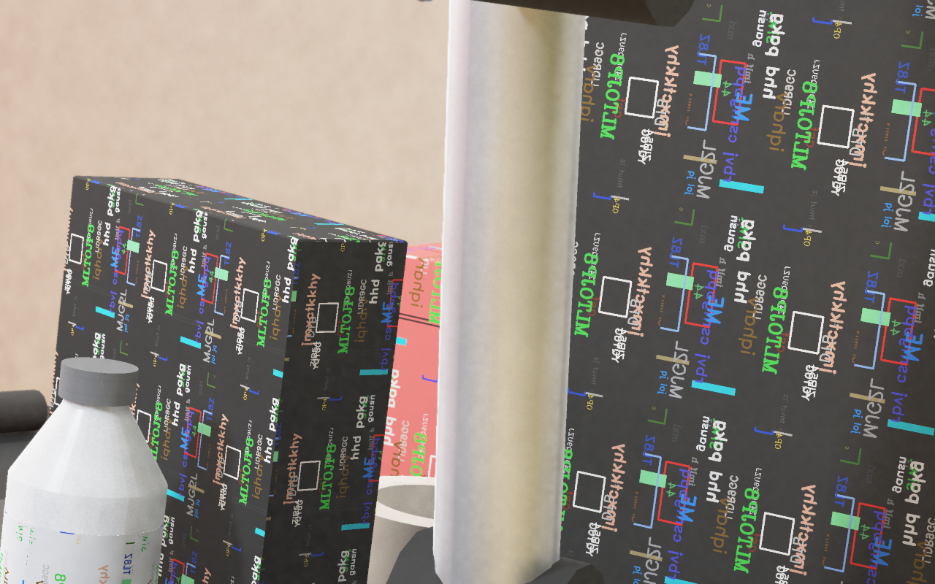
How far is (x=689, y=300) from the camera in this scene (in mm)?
1008

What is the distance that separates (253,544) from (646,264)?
196mm

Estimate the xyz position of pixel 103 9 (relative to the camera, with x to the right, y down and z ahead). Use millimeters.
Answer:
(-617, -480, 4205)

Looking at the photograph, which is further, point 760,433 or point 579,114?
point 760,433

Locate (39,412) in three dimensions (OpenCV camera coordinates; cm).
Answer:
(-25.9, 7.3, 150.0)

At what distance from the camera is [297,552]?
3.272 ft

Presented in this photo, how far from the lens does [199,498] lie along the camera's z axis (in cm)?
101.8

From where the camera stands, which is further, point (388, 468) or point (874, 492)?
point (388, 468)

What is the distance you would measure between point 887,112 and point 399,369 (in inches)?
18.92

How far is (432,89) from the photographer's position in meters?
3.86

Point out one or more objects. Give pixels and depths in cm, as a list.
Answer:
- bottle (85, 488): 94.4 cm

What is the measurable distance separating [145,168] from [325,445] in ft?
10.58

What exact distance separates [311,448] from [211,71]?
3146 millimetres

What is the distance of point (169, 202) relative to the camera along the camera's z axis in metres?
1.03

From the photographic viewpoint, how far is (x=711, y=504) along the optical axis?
1.01 m

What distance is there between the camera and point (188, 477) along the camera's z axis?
1.02 m

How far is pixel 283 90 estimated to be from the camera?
4011 mm

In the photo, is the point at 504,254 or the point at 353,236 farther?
the point at 353,236
